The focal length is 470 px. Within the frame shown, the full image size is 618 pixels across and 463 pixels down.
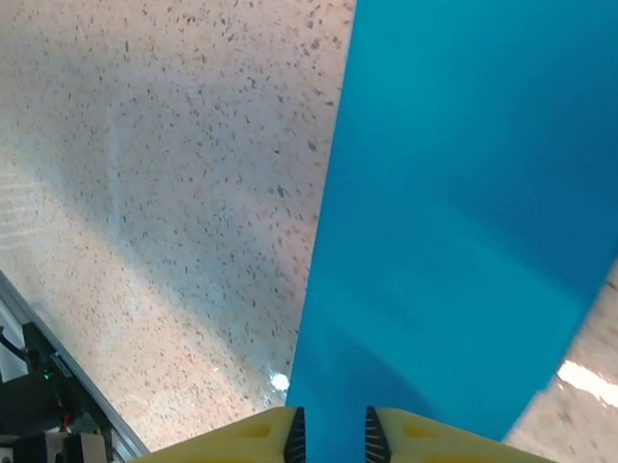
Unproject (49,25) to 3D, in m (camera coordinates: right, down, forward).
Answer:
(-0.175, -0.139, 0.327)

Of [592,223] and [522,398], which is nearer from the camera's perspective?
[592,223]

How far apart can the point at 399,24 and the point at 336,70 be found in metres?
0.028

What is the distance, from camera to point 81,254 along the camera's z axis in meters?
0.380

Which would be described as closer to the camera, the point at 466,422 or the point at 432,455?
the point at 432,455

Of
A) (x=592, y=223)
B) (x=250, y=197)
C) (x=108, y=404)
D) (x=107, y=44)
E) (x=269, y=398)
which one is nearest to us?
(x=592, y=223)

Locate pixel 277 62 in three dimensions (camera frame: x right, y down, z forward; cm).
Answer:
(-1.2, -6.5, 18.2)

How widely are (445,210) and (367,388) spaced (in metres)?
0.082

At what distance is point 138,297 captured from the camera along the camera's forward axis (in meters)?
0.319

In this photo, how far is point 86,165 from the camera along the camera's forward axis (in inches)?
13.18

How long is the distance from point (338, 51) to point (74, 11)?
0.714ft

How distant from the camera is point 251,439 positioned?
0.073m

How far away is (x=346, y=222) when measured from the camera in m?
0.173

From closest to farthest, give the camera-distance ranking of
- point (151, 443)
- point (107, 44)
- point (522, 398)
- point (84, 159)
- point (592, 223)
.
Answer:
point (592, 223), point (522, 398), point (107, 44), point (84, 159), point (151, 443)

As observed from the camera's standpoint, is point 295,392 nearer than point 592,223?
No

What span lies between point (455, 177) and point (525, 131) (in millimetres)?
24

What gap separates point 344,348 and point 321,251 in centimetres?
4.1

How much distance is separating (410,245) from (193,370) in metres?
0.187

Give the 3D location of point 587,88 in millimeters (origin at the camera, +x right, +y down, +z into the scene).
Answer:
(67, -34, 110)

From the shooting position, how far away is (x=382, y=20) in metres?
0.146

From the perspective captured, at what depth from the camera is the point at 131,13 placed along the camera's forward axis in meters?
0.250

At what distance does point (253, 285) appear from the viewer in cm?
22.3

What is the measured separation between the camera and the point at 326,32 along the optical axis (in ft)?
0.534
